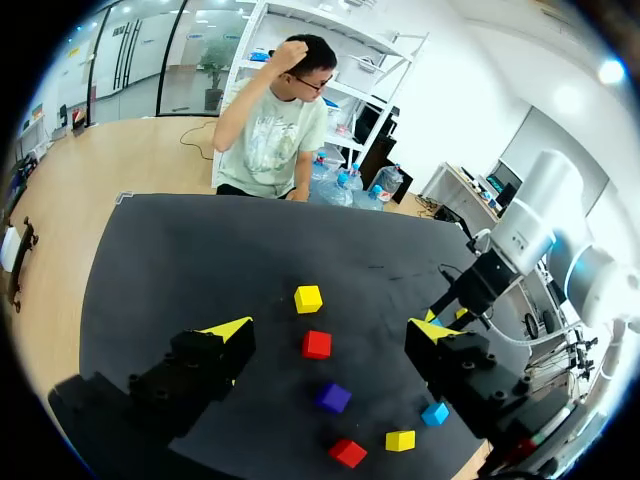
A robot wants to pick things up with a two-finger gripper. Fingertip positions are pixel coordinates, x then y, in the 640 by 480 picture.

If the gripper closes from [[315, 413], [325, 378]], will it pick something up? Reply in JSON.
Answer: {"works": true}

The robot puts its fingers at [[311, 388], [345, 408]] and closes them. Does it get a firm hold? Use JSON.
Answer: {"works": true}

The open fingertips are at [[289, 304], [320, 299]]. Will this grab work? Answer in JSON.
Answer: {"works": true}

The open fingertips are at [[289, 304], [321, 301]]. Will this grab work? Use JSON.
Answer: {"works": true}

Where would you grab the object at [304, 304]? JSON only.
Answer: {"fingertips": [[290, 286], [324, 316]]}

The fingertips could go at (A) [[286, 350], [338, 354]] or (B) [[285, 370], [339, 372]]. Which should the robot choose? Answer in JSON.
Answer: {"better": "A", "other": "misses"}

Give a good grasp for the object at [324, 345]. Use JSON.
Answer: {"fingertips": [[296, 337], [330, 357]]}

